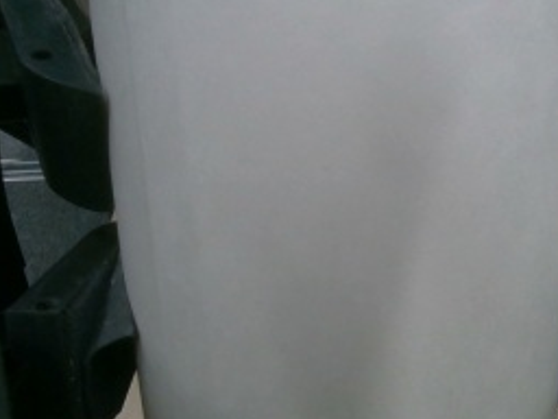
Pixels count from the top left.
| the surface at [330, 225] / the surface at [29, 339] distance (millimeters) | 45 |
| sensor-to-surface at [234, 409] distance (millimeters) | 61 |
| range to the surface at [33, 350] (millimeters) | 65 |
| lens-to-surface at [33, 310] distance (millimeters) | 64 |
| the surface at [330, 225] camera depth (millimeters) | 51 |
